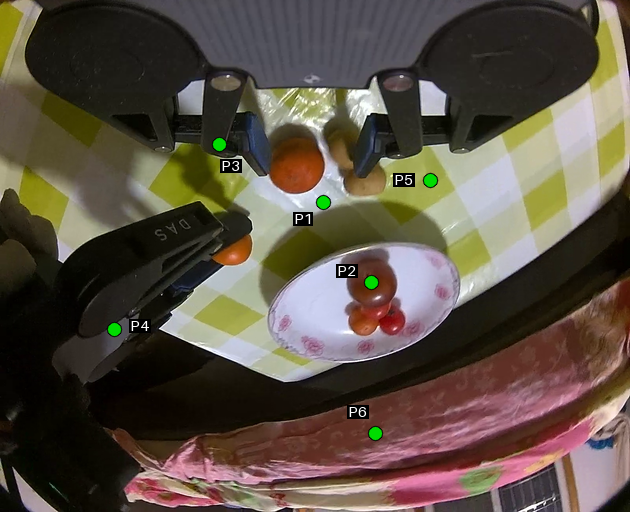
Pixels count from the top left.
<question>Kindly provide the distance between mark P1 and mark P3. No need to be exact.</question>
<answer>123 mm</answer>
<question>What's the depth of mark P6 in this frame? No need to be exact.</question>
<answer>311 mm</answer>
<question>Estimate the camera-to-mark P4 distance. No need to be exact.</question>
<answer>114 mm</answer>
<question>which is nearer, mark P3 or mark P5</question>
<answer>mark P3</answer>
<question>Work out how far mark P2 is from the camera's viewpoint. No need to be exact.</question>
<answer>226 mm</answer>
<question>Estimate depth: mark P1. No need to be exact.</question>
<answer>215 mm</answer>
